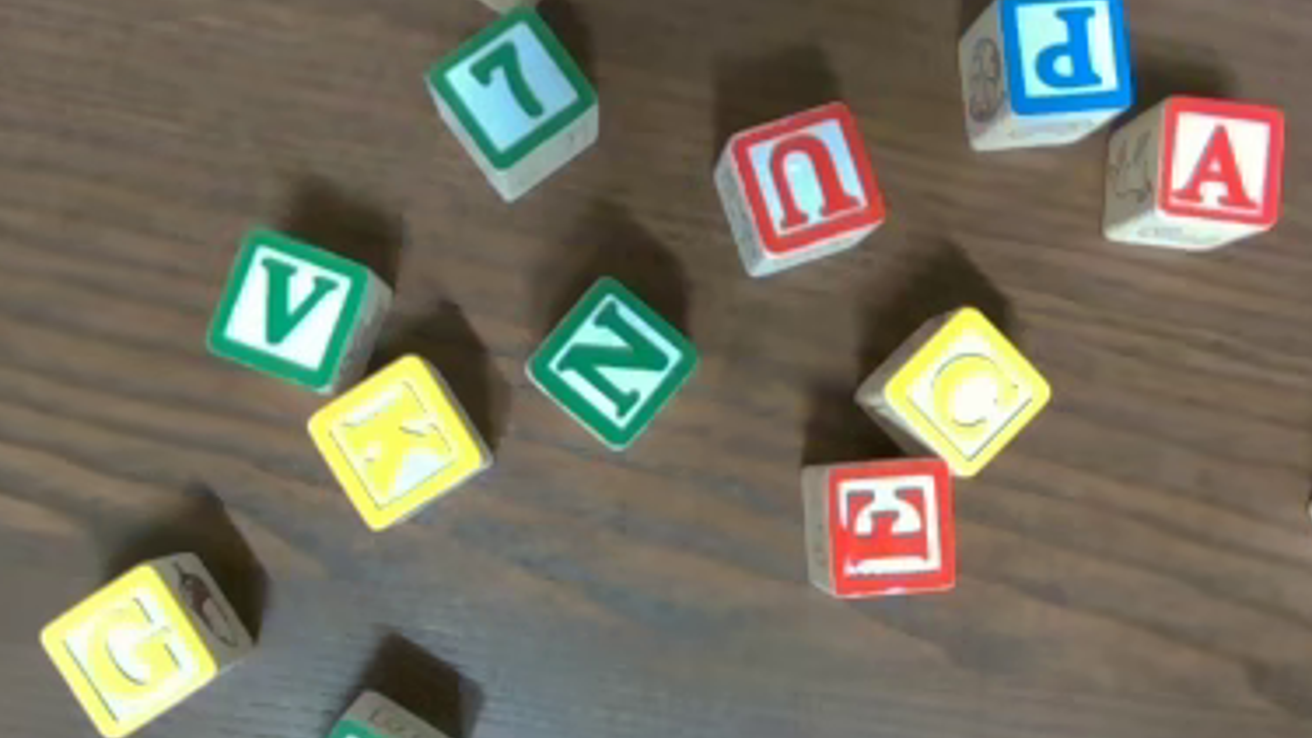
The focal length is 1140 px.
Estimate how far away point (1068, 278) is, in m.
0.296
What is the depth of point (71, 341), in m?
0.285
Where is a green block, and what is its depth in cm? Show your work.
Pixel: (614, 362)
Edge pixels: (569, 415), (656, 314)
Span in pixels = √((656 − 569)² + (415 − 314)²) = 133 px
Real span ≈ 3.0 cm
Distance from the camera = focal length × real span ÷ span in pixels = 1140 × 3.0 ÷ 133 = 25.7 cm
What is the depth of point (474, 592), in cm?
28.8
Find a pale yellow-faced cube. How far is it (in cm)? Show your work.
Pixel: (956, 393)
Edge pixels: (906, 342), (1007, 444)
Span in pixels = √((1007 − 906)² + (444 − 342)²) = 144 px
Real span ≈ 3.3 cm
Distance from the camera = focal length × real span ÷ span in pixels = 1140 × 3.3 ÷ 144 = 26.1 cm
